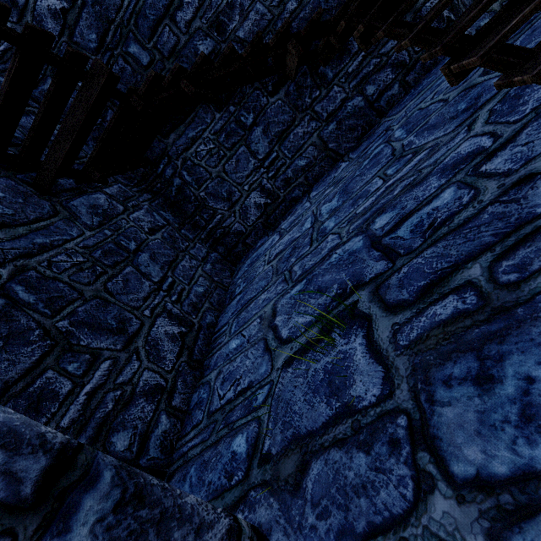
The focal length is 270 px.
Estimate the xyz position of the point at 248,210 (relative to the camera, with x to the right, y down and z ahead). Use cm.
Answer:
(-52, -144, 654)

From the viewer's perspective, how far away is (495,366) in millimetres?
1205

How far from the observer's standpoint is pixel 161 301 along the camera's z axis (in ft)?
14.0

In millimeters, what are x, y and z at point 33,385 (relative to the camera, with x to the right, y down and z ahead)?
(-2159, 1043, 2463)

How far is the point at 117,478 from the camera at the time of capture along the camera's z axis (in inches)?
45.7

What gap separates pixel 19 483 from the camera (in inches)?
37.1

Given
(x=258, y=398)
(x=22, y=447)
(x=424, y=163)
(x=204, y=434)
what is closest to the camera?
(x=22, y=447)

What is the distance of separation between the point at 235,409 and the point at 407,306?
183 centimetres

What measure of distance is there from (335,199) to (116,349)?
3798 millimetres

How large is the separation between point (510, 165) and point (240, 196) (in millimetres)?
5169

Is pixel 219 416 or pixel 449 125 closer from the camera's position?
pixel 219 416

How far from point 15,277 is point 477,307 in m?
4.17

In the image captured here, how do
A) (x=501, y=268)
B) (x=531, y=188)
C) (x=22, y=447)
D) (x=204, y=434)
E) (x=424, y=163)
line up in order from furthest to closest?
(x=424, y=163)
(x=204, y=434)
(x=531, y=188)
(x=501, y=268)
(x=22, y=447)

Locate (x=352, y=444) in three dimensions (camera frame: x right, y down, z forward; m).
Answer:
(0.44, 0.95, 1.48)

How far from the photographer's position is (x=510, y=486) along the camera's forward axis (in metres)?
0.94

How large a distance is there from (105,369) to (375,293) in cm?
294

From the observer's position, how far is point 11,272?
116 inches

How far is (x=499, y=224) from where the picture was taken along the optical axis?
5.53ft

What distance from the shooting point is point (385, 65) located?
5.14 m

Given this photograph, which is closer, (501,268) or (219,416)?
(501,268)

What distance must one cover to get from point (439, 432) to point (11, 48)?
865 centimetres

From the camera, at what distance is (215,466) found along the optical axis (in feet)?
7.39

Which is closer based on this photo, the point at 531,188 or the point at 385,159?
the point at 531,188
